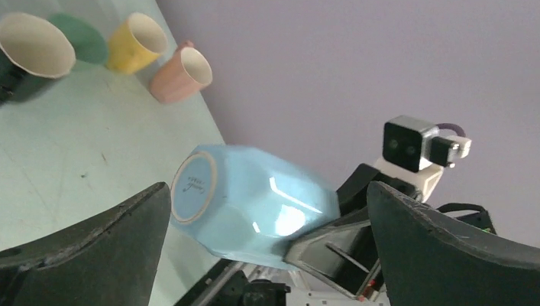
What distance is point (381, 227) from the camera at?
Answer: 13.1 centimeters
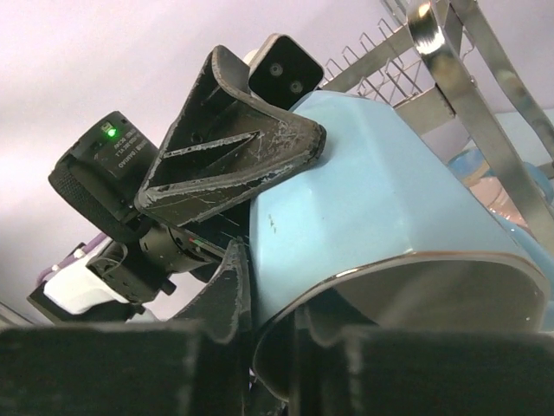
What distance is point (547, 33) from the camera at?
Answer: 63.4 centimeters
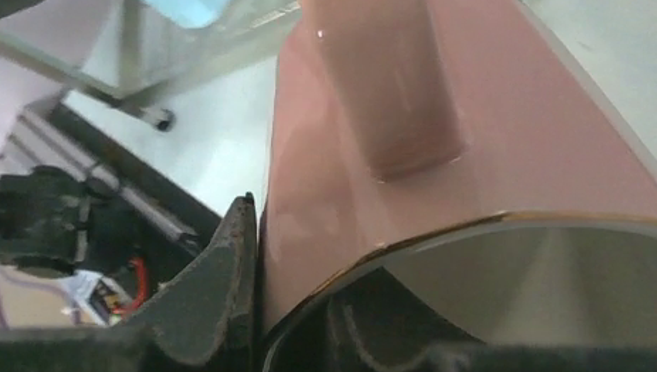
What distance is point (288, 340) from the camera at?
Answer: 9.2 centimeters
